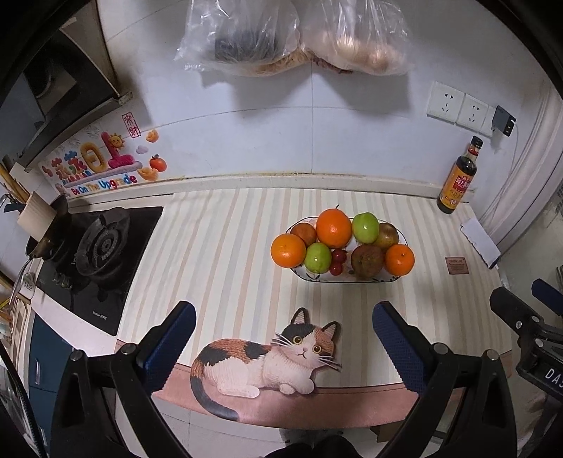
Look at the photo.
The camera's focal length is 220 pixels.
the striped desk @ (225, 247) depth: 0.488 m
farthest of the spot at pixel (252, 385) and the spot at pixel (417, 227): The spot at pixel (417, 227)
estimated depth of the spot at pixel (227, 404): 0.294 m
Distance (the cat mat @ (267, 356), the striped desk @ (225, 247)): 0.260 m
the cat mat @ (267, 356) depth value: 0.347 m
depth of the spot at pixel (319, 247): 0.401 m
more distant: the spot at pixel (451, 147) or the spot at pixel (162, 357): The spot at pixel (451, 147)
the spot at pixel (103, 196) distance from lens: 0.635 m
